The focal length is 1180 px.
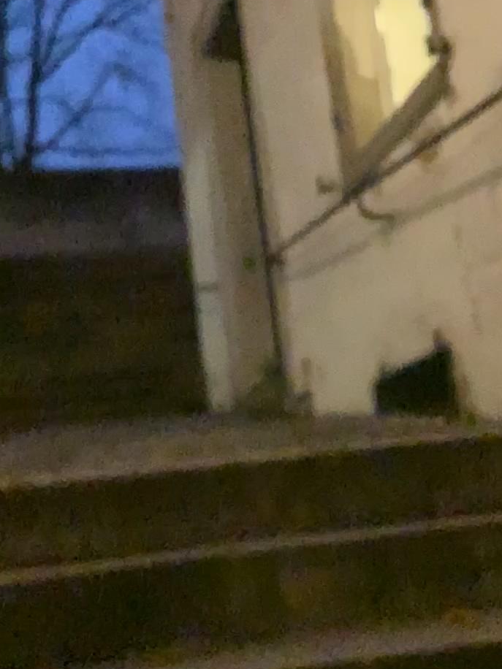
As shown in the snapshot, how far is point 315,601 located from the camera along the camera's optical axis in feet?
6.61

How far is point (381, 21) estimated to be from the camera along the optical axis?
4889 mm

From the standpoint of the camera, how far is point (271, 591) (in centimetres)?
205

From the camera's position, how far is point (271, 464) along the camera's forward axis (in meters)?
2.49

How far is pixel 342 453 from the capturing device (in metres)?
2.49

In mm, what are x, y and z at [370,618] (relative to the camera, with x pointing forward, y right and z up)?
(1967, 201, -479)

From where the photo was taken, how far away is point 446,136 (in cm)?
367

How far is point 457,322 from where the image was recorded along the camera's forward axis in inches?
144

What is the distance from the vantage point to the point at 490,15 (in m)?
3.29

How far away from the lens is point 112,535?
2.24 metres
